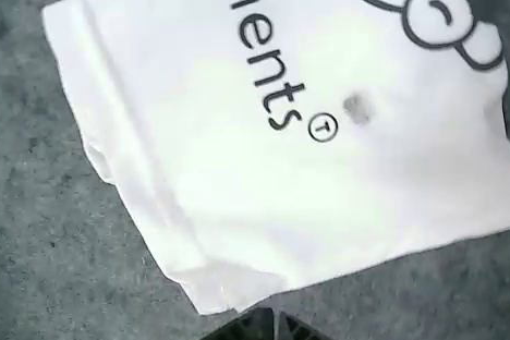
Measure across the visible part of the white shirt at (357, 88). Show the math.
True size ~ 18.4 cm
Endpoints: (95, 169), (501, 45)
Size in pixels = sqrt((501 - 95)**2 + (169 - 45)**2) = 425 px
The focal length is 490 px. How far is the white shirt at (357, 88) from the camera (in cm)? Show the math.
Depth = focal length * true size / size in pixels = 490 * 18.4 / 425 = 21.2 cm
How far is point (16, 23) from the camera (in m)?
0.209
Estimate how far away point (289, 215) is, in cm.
22.3
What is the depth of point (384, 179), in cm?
21.8
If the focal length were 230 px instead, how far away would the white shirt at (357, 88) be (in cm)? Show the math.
Depth = focal length * true size / size in pixels = 230 * 18.4 / 425 = 10.0 cm
